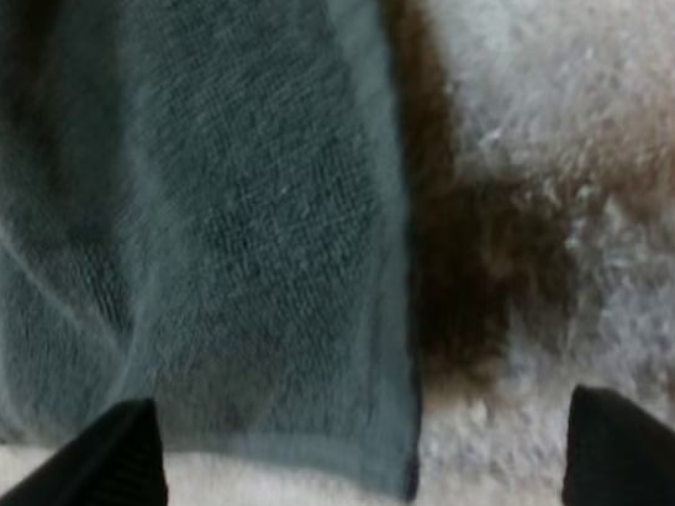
Operator: Is the point at (x=179, y=95) set back farther from the camera than the point at (x=11, y=338)?
[A] No [B] Yes
Robot: A
Operator: What depth does the camera see the point at (x=564, y=317) at?
[A] 7.3 cm [B] 3.8 cm [C] 14.1 cm [D] 2.0 cm
Robot: C
Operator: Camera distance of the point at (x=479, y=5)?
[A] 13.8 cm [B] 23.7 cm
Robot: A
Operator: Tell me how far into the scene the point at (x=228, y=191) sits, measured from the camera.
[A] 40.5 cm [B] 18.7 cm
Robot: B
Operator: The point at (x=647, y=495) or the point at (x=518, y=427), farther from camera?
[A] the point at (x=518, y=427) [B] the point at (x=647, y=495)
Robot: A
